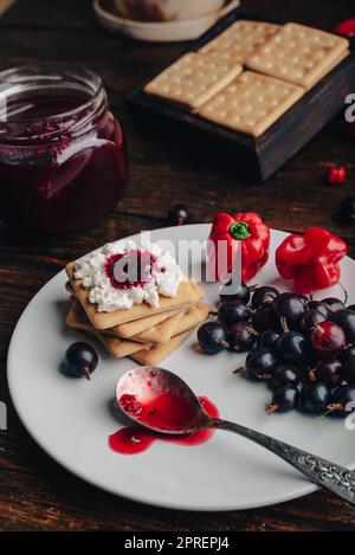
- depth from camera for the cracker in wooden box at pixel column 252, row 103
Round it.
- 62cm
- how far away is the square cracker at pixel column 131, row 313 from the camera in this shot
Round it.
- 50cm
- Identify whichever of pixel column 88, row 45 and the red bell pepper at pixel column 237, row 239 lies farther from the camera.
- pixel column 88, row 45
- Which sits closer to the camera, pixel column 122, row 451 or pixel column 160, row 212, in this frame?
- pixel column 122, row 451
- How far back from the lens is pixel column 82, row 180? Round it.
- 56cm
